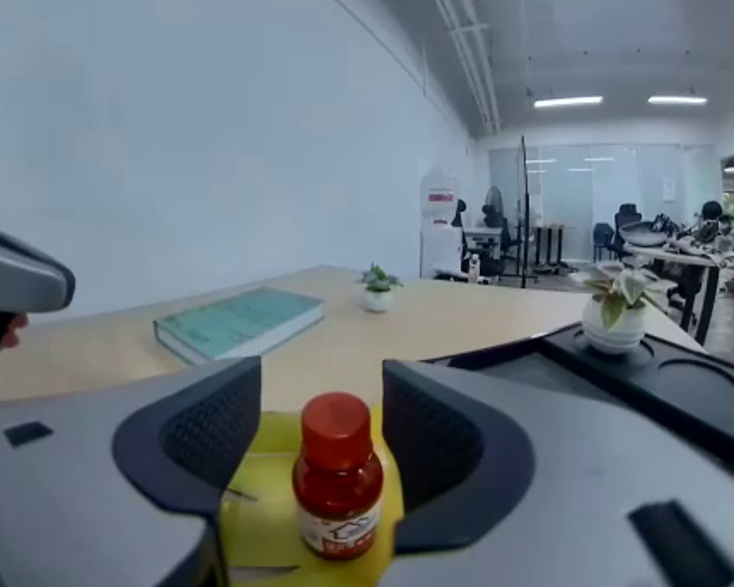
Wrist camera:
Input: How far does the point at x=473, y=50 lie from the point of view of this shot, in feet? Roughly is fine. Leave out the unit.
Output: 7
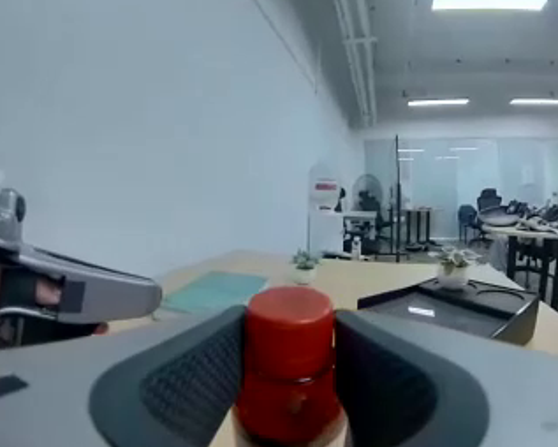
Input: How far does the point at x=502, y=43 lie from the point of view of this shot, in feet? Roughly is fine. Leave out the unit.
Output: 10
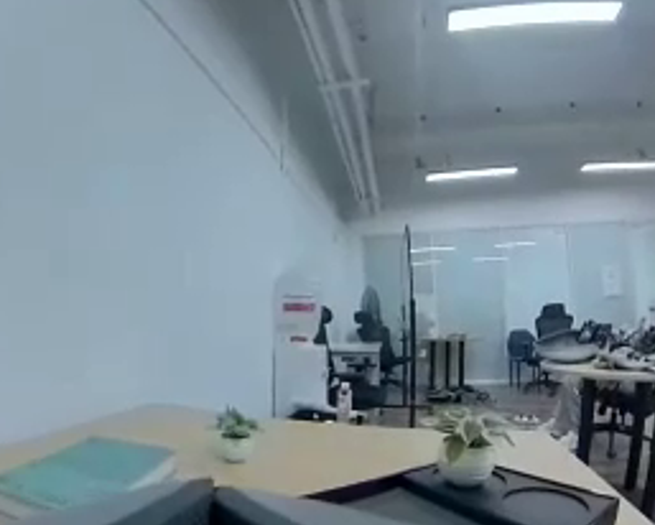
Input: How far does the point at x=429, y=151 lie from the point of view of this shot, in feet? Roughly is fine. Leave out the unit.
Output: 19
